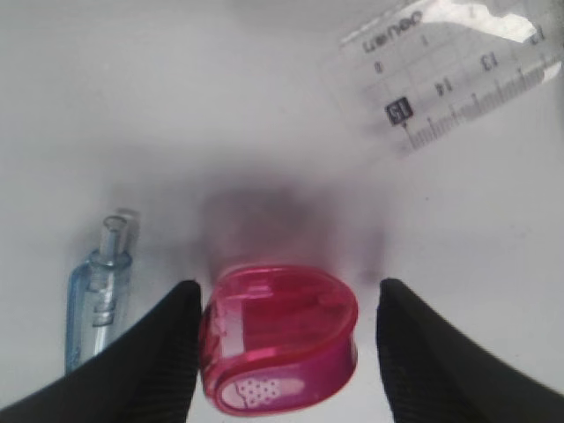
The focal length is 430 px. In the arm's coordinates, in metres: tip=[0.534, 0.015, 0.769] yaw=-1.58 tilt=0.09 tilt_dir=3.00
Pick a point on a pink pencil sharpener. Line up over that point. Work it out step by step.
Pink pencil sharpener: at (280, 335)
Where the gripper would land: (290, 310)
Error right in the picture ≈ -0.003 m
Error up in the picture ≈ 0.010 m (measured parallel to the ground, though from here the point appears below the landing spot)
Picture right, in the arm's axes = (cos(yaw), sin(yaw)) = (cos(-1.58), sin(-1.58)) = (-0.009, -1.000)
Picture up, in the arm's axes = (-sin(yaw), cos(yaw)) = (1.000, -0.009)
Move = error right · picture right + error up · picture up = -0.003 · (-0.009, -1.000) + 0.010 · (1.000, -0.009) = (0.010, 0.003) m
New position = tip + move = (0.534, 0.015) + (0.010, 0.003) = (0.544, 0.018) m
Length of the move = √(0.010² + 0.003²) = 0.010 m
Lined up before moving (within 0.02 m)? 0.010 < 0.02, so yes
